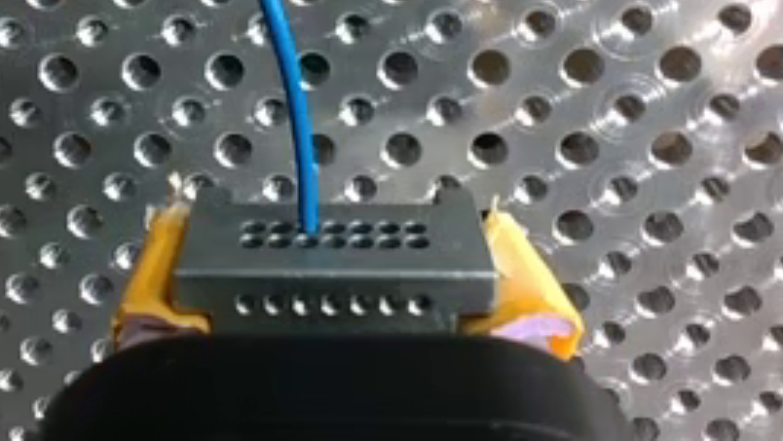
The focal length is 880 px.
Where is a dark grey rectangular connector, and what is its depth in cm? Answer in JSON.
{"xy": [392, 270], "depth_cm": 11.2}
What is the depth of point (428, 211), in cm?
12.6
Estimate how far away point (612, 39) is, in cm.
19.1
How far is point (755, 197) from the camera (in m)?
0.201
